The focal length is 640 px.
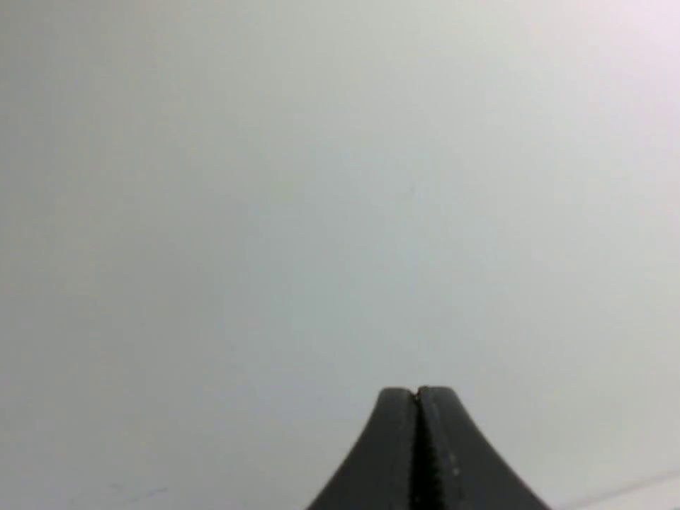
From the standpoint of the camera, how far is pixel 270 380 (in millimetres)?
646

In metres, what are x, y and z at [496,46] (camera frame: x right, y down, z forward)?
(0.139, -0.186, 0.567)

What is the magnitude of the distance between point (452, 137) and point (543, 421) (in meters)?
0.313

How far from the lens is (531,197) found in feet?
1.973

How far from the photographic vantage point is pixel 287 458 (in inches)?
26.33

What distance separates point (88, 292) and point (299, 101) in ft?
0.871

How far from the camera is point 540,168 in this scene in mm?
594

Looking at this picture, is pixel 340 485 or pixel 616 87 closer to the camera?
pixel 340 485

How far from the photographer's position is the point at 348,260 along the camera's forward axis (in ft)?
2.019

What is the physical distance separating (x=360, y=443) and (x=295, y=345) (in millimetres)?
550

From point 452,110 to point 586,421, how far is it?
356mm

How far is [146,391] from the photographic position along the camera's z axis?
0.648 meters

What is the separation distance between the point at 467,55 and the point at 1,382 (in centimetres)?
53.4

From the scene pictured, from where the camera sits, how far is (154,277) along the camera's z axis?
0.619 meters

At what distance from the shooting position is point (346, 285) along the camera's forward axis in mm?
622

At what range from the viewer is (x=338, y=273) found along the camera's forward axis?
61.9 cm

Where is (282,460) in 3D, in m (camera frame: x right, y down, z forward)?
(-0.059, 0.212, 0.669)

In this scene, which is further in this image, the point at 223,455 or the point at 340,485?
the point at 223,455

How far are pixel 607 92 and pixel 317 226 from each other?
0.295 metres

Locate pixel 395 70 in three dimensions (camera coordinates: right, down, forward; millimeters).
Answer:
(50, -164, 572)
